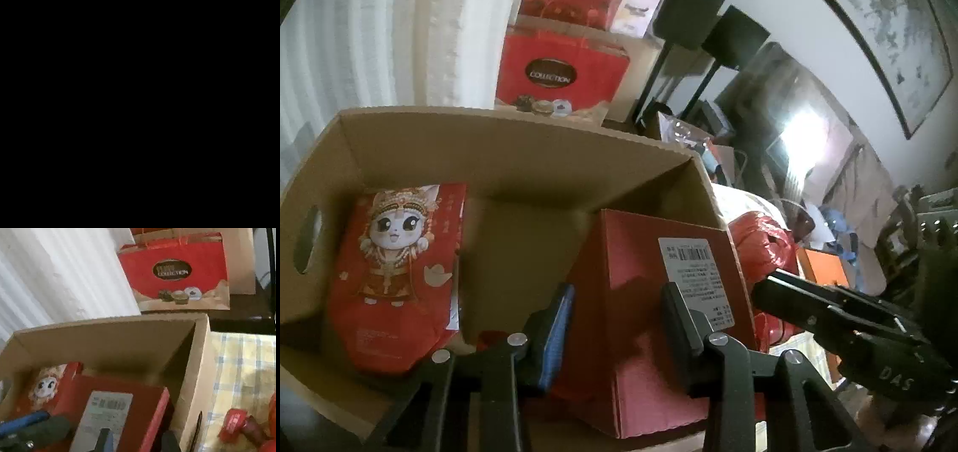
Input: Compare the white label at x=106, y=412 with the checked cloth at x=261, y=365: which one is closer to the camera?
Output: the white label
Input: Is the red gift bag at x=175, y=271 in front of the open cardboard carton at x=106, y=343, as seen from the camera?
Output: no
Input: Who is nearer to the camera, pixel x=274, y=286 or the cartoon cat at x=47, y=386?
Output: the cartoon cat at x=47, y=386
